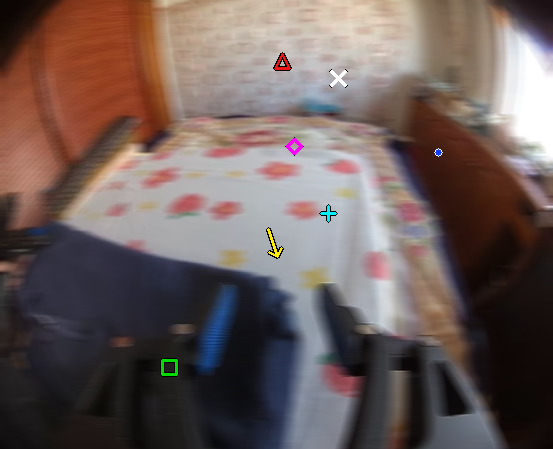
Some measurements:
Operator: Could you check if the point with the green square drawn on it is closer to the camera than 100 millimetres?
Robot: yes
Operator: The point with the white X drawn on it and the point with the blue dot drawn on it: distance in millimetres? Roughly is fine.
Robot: 1044 millimetres
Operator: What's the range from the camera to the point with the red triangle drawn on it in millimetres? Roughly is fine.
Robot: 1409 millimetres
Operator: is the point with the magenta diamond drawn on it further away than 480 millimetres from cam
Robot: yes
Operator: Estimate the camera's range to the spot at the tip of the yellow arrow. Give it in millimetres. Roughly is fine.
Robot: 206 millimetres
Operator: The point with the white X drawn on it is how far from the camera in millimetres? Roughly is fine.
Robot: 1434 millimetres
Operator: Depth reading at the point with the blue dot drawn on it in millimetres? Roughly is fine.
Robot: 1084 millimetres
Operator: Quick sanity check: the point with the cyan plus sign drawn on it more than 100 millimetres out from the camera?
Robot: yes
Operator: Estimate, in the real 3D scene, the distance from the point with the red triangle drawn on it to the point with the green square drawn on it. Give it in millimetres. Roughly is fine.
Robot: 2075 millimetres
